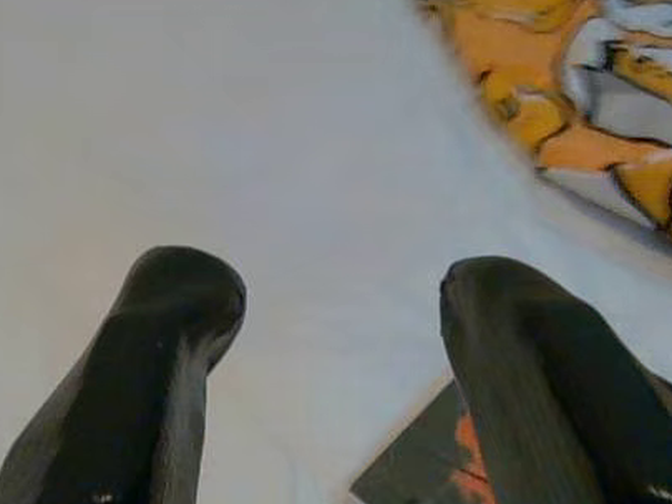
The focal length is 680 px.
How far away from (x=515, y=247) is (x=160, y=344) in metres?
0.327

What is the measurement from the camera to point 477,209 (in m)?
0.402

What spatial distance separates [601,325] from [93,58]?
1.650ft

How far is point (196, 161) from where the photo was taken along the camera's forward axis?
1.353ft

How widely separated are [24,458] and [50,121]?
0.413 metres

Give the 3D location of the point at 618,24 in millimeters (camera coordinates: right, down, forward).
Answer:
(254, -207, 624)

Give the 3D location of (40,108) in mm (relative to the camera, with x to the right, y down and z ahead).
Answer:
(-202, -98, 440)

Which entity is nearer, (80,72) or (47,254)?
(47,254)

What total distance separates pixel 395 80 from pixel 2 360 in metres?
0.357

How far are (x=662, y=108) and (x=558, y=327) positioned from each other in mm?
460

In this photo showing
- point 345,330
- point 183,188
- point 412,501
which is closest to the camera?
point 412,501

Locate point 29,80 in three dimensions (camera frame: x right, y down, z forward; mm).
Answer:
(-224, -125, 468)

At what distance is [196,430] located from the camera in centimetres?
8.5

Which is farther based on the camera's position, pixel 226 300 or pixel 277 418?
pixel 277 418

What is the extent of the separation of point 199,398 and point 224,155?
0.350m

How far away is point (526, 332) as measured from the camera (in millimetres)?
79

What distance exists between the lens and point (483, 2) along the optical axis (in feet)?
2.096

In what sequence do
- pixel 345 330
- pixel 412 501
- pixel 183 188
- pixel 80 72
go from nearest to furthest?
pixel 412 501 < pixel 345 330 < pixel 183 188 < pixel 80 72

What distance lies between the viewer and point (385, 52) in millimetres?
563

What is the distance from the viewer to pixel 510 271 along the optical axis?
0.316 ft

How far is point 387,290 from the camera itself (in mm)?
342

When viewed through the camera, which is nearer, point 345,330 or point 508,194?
point 345,330

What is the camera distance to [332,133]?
0.455 m
